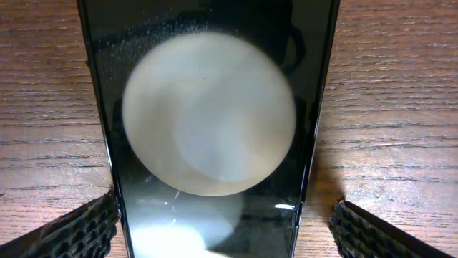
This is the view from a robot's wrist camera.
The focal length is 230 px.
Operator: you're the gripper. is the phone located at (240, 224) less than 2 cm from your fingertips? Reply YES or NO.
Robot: YES
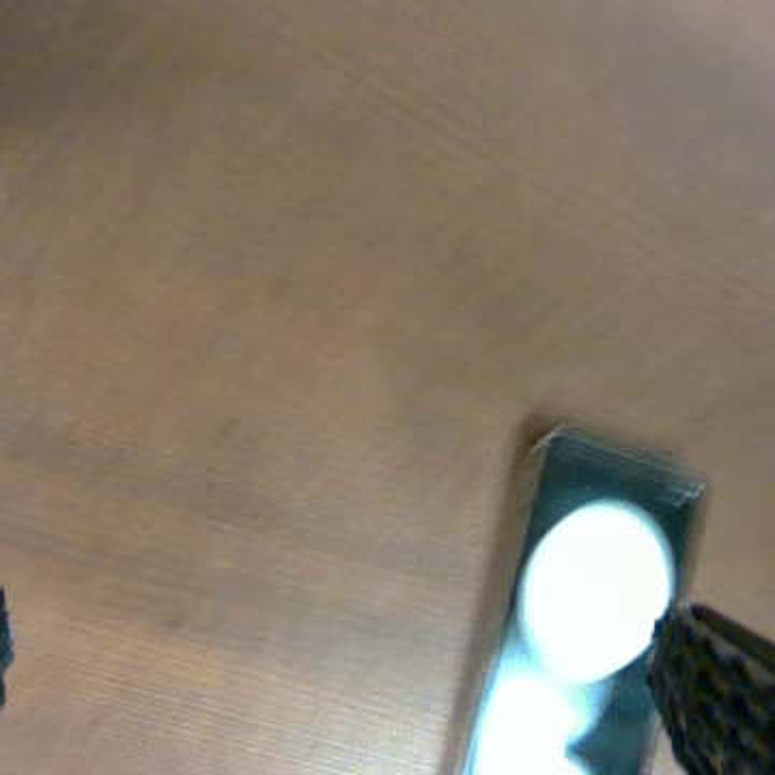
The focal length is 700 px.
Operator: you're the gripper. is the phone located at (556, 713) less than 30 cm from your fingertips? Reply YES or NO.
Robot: YES
